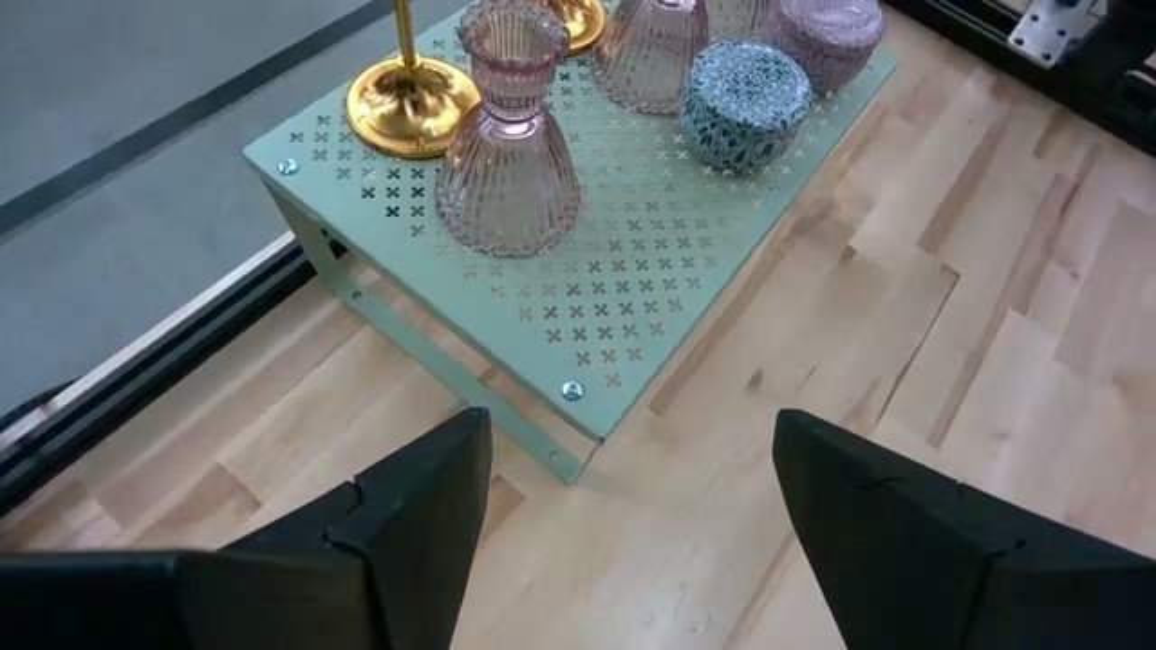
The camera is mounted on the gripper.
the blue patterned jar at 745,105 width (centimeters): 5.7
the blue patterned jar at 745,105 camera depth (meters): 0.275
